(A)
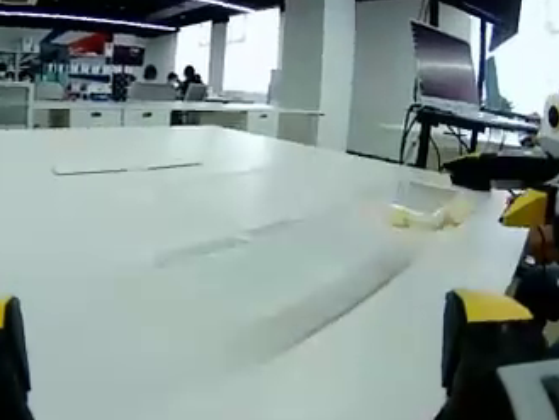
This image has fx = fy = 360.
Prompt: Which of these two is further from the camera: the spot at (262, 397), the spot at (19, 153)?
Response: The spot at (19, 153).

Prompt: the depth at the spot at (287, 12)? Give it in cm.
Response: 433.4 cm.

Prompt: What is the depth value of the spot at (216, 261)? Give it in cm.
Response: 31.7 cm.

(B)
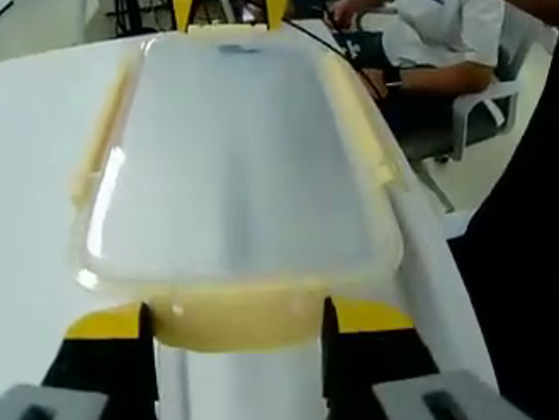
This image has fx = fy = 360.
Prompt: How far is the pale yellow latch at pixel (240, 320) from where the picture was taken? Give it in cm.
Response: 11.5 cm.

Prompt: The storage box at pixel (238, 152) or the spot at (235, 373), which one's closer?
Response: The storage box at pixel (238, 152).

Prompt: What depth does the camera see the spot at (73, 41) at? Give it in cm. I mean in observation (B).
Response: 204.9 cm.

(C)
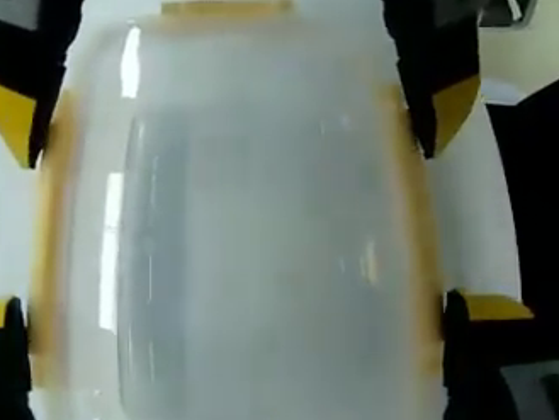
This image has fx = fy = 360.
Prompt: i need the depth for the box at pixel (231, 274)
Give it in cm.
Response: 19.0 cm.

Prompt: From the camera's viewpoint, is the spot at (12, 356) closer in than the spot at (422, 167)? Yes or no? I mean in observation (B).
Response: Yes.

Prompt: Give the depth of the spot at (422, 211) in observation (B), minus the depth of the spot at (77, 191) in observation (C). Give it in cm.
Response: 15.2 cm.

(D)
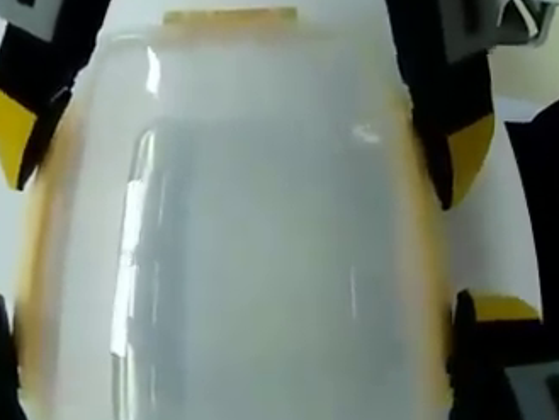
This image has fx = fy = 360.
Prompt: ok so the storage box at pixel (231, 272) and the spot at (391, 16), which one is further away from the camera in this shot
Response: The storage box at pixel (231, 272).

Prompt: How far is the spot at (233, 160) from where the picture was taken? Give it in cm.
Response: 20.2 cm.

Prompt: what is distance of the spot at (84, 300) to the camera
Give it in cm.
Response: 16.9 cm.

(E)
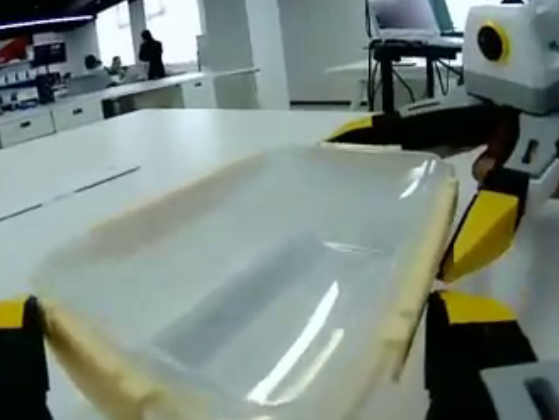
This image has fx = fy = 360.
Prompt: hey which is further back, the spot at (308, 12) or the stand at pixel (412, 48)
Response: The spot at (308, 12).

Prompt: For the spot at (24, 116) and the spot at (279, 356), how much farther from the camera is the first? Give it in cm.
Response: 161.4 cm.

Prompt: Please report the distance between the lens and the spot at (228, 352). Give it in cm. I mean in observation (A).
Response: 20.2 cm.

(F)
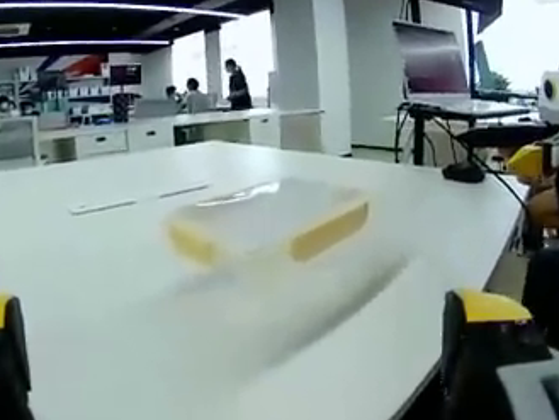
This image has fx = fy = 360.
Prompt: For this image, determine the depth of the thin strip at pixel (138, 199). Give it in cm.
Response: 64.9 cm.

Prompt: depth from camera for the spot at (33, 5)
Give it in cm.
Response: 340.0 cm.

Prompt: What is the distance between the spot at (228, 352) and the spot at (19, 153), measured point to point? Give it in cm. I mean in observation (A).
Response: 64.7 cm.

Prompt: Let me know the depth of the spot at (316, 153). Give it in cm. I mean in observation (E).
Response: 24.6 cm.

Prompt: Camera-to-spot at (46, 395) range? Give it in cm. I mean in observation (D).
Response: 14.9 cm.

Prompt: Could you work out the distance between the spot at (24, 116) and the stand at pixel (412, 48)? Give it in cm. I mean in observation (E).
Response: 221.5 cm.

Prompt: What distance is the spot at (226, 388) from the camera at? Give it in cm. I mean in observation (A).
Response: 17.4 cm.

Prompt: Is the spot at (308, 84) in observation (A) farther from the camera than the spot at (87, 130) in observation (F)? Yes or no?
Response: Yes.

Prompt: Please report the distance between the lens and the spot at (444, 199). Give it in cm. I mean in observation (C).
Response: 21.7 cm.

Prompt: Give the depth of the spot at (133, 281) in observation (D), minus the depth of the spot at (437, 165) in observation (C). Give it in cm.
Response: -4.6 cm.

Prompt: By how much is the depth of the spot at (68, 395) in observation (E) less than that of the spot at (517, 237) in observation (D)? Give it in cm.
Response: 5.3 cm.

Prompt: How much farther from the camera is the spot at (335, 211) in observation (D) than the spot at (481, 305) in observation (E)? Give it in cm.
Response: 10.9 cm.

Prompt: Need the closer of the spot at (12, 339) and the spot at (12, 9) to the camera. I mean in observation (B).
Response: The spot at (12, 339).

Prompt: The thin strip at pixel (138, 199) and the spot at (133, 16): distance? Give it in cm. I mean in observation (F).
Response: 566.5 cm.

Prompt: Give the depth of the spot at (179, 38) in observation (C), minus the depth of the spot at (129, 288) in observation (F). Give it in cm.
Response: -12.2 cm.

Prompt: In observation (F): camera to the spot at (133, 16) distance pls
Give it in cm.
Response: 489.0 cm.

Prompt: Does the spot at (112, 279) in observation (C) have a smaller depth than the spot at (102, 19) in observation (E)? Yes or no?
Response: Yes.

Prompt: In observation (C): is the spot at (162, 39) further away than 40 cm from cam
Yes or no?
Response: No.

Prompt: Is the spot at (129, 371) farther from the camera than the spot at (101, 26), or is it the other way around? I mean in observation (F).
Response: The spot at (101, 26).

